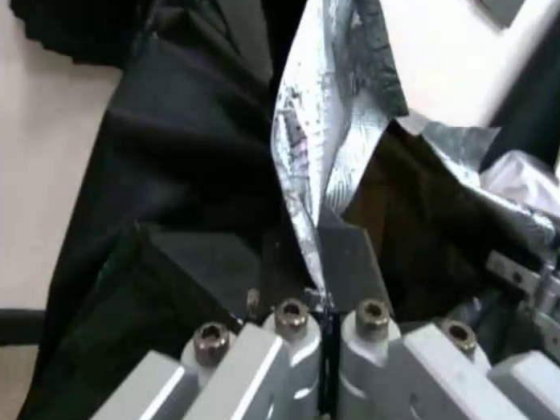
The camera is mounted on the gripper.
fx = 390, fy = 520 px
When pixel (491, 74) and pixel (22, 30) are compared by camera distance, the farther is pixel (491, 74).
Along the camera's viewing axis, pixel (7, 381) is 21.7 inches out.
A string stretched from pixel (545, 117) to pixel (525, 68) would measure 3.3 inches.
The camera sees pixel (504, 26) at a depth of 27.9 inches.
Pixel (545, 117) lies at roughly 31.1 inches from the camera.
